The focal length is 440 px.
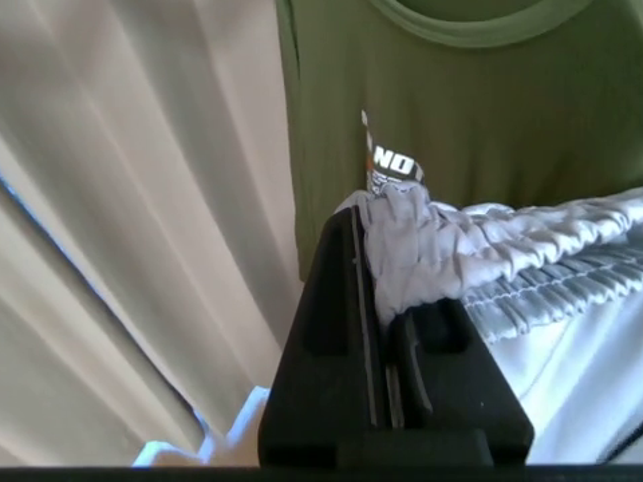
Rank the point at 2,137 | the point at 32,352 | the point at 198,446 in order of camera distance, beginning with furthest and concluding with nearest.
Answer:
the point at 198,446 > the point at 32,352 > the point at 2,137

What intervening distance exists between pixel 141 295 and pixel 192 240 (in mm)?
107

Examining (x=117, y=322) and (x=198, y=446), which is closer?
(x=117, y=322)

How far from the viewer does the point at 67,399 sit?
656 millimetres

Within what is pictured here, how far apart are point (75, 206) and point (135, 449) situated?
539 mm

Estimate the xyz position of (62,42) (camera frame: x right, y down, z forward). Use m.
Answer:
(-0.221, -0.170, 0.379)

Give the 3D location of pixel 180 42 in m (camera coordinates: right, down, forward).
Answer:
(-0.135, -0.191, 0.422)

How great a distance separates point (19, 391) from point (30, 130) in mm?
395

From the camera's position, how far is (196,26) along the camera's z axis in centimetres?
42.0

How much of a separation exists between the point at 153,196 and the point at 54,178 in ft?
0.315

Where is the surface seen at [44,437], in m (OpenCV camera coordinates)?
(-0.428, 0.305, 0.689)

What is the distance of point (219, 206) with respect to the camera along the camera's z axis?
0.548m

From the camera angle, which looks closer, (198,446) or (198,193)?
(198,193)

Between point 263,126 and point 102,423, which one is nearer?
point 263,126

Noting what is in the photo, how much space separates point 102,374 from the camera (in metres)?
0.645

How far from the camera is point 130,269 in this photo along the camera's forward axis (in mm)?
554

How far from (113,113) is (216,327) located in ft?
1.186

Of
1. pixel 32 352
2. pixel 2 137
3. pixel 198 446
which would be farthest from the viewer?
pixel 198 446

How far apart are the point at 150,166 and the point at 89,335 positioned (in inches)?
10.45

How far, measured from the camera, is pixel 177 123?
463 millimetres

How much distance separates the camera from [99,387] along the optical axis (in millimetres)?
658

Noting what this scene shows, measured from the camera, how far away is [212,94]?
1.530ft

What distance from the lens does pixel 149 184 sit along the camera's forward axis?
48.9 centimetres
